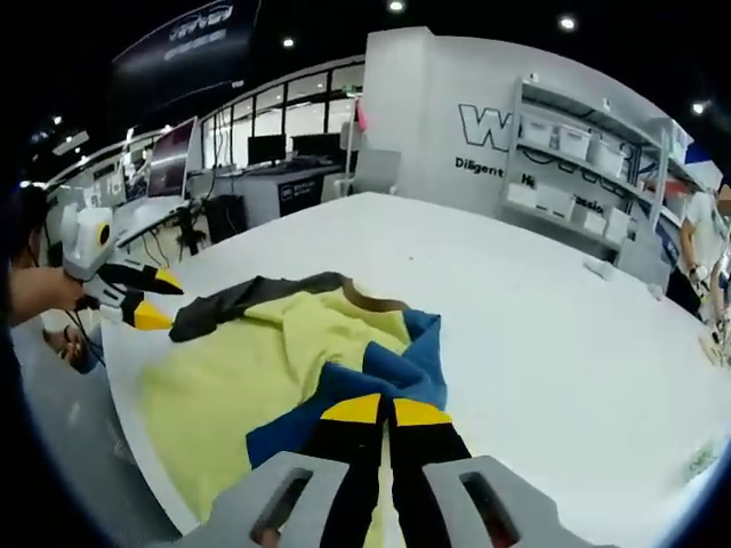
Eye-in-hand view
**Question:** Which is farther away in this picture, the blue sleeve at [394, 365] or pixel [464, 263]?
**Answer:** pixel [464, 263]

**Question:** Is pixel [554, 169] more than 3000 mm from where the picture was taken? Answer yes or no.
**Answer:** no

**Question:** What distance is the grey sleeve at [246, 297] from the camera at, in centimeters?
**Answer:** 35.4 cm

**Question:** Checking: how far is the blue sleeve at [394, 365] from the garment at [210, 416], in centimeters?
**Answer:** 20.8 cm

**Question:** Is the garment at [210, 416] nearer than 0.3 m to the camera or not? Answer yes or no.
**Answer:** yes

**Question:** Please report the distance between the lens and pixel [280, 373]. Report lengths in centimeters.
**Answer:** 24.6 cm

